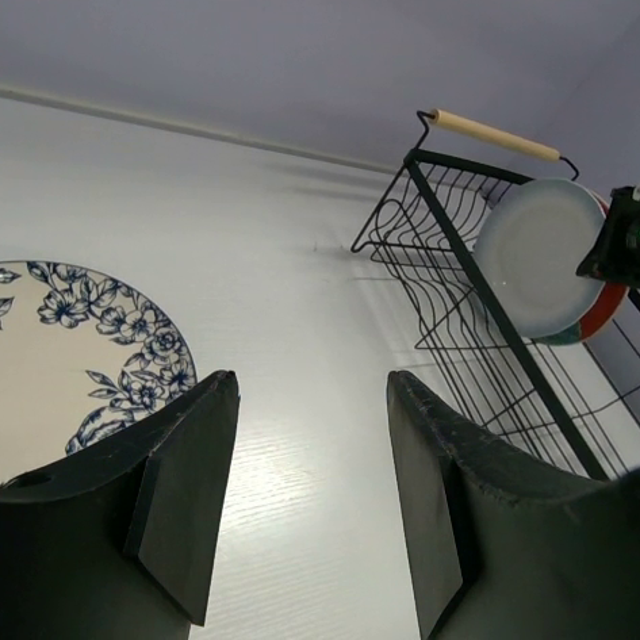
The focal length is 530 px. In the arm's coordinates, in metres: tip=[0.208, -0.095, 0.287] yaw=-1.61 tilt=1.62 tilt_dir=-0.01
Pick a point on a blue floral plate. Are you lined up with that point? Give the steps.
Blue floral plate: at (27, 361)
Spot straight below the gripper: (124, 612)
Gap right in the picture ≈ -0.112 m
Gap up in the picture ≈ 0.155 m
Picture right, in the arm's axes = (cos(yaw), sin(yaw)) = (cos(-1.61), sin(-1.61)) = (-0.039, -0.999)
Picture up, in the arm's axes = (-sin(yaw), cos(yaw)) = (0.999, -0.039)
Move = gap right · picture right + gap up · picture up = -0.112 · (-0.039, -0.999) + 0.155 · (0.999, -0.039) = (0.159, 0.106) m
New position = tip + move = (0.208, -0.095) + (0.159, 0.106) = (0.367, 0.011) m
Length of the move = √(0.159² + 0.106²) = 0.191 m
Lined up (within 0.02 m)? 0.191 ≥ 0.02, so no
